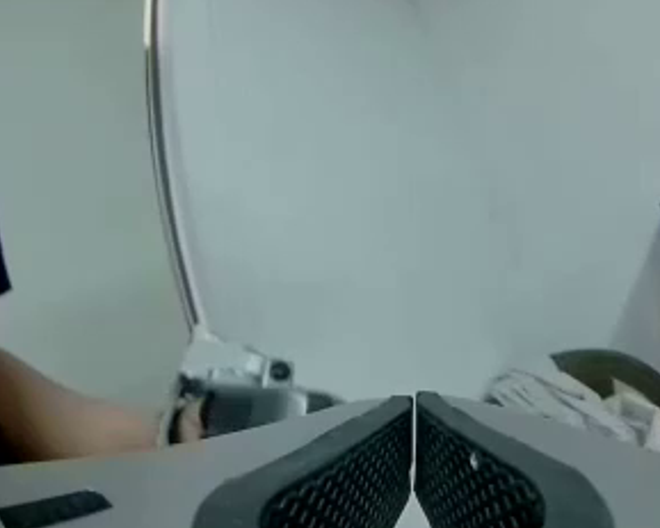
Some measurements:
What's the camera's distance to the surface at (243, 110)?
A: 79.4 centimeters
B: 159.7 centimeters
A
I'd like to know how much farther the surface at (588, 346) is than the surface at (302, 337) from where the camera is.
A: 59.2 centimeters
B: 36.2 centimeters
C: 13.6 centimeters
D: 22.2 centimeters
D
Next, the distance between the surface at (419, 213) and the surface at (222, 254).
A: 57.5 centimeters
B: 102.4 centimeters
A
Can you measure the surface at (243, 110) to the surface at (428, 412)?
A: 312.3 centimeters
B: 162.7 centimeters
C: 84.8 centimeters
C
